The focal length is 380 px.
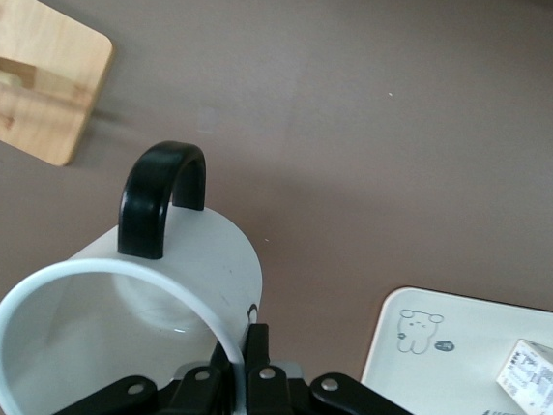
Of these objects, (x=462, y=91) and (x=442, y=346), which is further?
(x=442, y=346)

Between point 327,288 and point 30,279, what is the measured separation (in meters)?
0.402

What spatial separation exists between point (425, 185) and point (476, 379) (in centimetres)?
29.1

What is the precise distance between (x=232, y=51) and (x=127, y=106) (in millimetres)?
137

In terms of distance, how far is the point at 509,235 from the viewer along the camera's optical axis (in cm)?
48.4

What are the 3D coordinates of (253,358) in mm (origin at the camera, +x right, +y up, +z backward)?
(-8, -53, -131)

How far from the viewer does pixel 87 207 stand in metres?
0.452

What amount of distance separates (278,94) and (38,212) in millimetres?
326

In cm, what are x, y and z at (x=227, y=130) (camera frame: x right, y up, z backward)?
(-5.8, 9.1, -44.0)

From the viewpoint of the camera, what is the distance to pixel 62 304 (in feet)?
0.545

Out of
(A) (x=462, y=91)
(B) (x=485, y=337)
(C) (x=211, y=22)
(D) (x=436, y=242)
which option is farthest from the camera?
(B) (x=485, y=337)

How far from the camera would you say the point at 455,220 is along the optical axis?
47.7 cm

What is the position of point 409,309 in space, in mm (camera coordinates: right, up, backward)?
(175, -134, -497)

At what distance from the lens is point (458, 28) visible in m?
0.428

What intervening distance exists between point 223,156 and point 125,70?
0.148 m

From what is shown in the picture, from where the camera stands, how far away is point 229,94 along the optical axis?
43.1 centimetres

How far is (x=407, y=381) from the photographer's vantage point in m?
0.520

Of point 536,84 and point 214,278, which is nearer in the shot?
point 214,278

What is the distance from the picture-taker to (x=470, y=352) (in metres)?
0.517

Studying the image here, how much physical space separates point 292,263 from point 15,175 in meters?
0.353

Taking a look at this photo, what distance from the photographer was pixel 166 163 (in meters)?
0.125

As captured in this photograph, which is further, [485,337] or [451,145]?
[485,337]

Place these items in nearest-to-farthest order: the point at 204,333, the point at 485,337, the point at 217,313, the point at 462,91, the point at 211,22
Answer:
the point at 217,313
the point at 204,333
the point at 211,22
the point at 462,91
the point at 485,337
